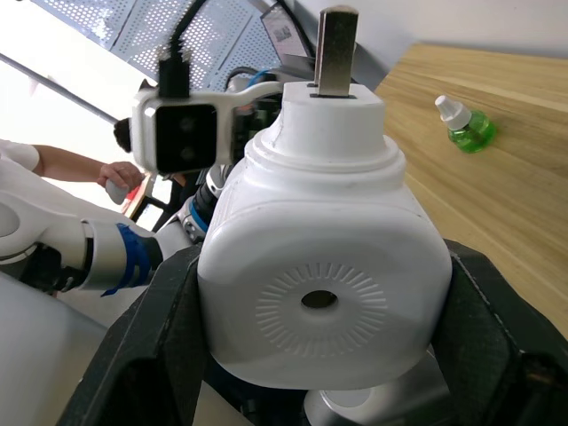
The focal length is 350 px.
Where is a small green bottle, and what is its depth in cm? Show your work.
Position in the image: (472, 130)
Edge pixels: (438, 97), (486, 146)
Size in the image = sqrt((486 - 438)**2 + (146 - 97)**2) = 69 px
Real size ~ 7.9 cm
Distance = focal length * real size / size in the image = 350 * 7.9 / 69 = 40.1 cm
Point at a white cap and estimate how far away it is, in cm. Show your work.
Position in the image: (454, 114)
Edge pixels: (437, 98), (465, 125)
Size in the image = sqrt((465 - 437)**2 + (125 - 98)**2) = 39 px
Real size ~ 4.6 cm
Distance = focal length * real size / size in the image = 350 * 4.6 / 39 = 41.3 cm
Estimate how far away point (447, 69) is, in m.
0.529
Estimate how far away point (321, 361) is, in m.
0.087
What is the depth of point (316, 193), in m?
0.071
